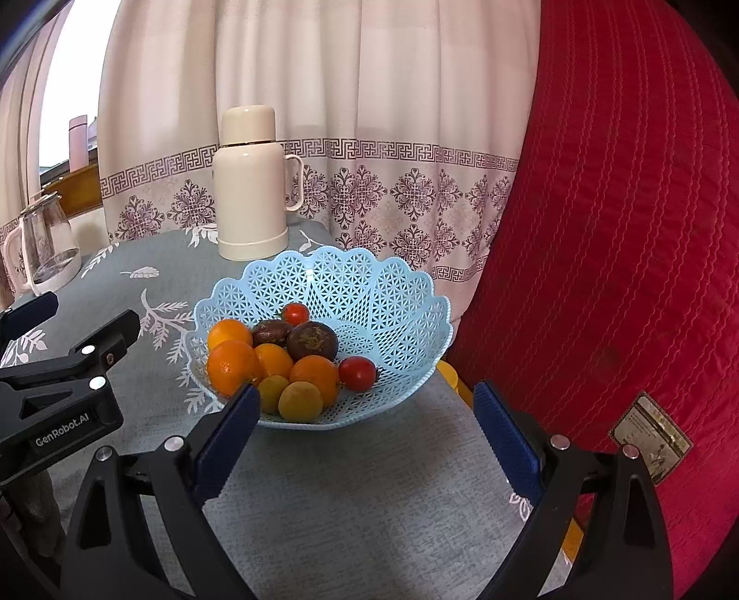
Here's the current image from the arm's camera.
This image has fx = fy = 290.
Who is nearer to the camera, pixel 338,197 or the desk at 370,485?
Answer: The desk at 370,485
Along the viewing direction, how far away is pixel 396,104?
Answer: 61.2 cm
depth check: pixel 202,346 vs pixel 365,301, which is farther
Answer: Pixel 365,301
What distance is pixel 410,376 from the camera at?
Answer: 19.3 cm
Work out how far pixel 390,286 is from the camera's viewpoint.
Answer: 28.6 cm
